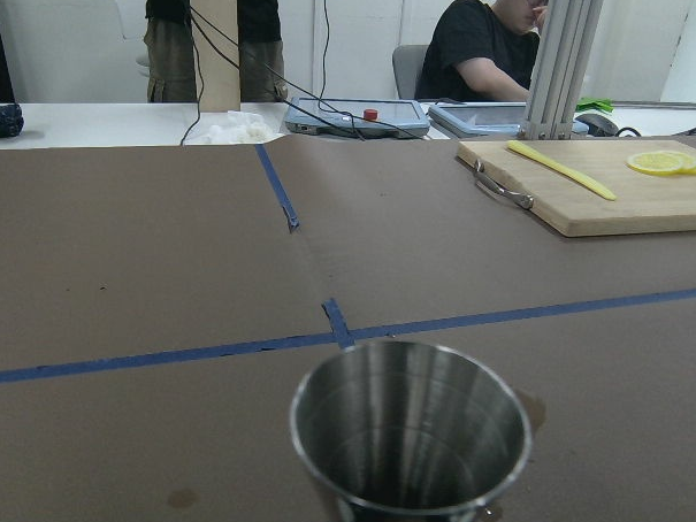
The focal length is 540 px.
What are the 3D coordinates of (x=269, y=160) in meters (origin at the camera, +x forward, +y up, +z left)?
(0.614, 0.115, 0.090)

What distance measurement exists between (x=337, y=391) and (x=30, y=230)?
14.01 inches

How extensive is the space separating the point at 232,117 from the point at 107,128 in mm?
257

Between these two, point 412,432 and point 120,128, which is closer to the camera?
point 412,432

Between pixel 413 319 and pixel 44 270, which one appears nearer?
pixel 413 319

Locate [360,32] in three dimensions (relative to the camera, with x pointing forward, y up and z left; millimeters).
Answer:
(2486, 1057, -59)

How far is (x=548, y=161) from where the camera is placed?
0.590 m

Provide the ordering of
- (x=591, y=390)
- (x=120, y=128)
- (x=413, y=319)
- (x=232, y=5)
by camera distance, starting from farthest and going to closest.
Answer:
(x=232, y=5)
(x=120, y=128)
(x=413, y=319)
(x=591, y=390)

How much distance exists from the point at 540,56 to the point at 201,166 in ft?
1.473

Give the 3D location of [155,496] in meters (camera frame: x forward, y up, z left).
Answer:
(0.222, -0.098, 0.080)

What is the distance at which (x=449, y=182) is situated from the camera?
0.583 meters

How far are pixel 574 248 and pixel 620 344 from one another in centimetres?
13.6

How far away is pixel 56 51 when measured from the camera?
2145mm

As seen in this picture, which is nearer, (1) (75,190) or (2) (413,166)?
(1) (75,190)

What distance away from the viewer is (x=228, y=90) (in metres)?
1.194

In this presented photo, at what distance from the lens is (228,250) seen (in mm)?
418

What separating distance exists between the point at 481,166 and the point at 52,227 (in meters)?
0.428

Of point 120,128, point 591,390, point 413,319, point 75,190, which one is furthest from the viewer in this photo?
point 120,128

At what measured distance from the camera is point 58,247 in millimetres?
406

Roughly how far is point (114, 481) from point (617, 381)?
0.267 meters

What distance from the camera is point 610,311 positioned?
372mm

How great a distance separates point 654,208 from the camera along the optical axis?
498 millimetres

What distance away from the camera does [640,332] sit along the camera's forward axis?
13.78 inches
